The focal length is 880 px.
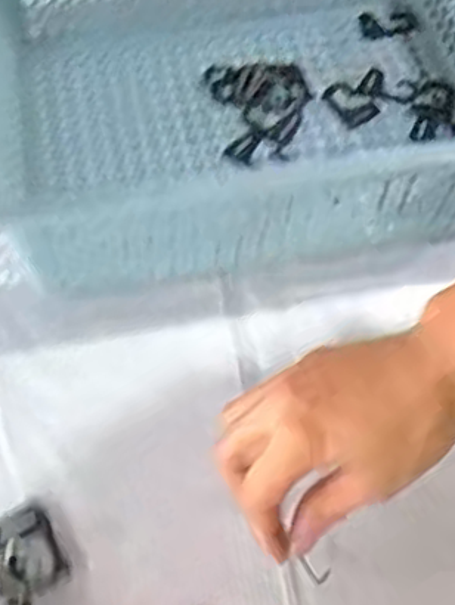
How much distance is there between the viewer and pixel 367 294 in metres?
0.55

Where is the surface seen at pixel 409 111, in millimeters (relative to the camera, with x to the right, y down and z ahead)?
(132, -138, 629)

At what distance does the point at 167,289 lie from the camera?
54.0cm

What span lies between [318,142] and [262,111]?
48 mm

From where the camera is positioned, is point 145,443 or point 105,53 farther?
point 105,53

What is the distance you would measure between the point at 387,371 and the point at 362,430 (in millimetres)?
27

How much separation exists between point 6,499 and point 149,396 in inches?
3.79

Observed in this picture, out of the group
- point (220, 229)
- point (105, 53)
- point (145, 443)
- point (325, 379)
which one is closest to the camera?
point (325, 379)

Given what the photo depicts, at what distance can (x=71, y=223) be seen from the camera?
1.862 ft

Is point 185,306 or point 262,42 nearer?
point 185,306

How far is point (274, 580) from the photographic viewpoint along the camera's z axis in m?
0.45

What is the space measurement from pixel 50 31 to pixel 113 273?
217 millimetres

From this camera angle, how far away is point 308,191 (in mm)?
582

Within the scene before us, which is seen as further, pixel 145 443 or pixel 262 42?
pixel 262 42

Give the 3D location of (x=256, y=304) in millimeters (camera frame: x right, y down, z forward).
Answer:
(18, 1, 539)

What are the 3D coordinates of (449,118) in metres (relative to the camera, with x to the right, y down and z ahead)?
(0.159, -0.132, 0.623)

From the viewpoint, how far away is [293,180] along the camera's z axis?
1.941 feet

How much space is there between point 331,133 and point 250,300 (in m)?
0.15

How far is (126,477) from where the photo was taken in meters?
0.48

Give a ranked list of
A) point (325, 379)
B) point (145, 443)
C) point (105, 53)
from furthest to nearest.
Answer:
point (105, 53) > point (145, 443) > point (325, 379)

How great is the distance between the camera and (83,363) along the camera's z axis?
516 mm

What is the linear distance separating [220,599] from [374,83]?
38.7 cm

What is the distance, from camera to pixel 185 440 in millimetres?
493
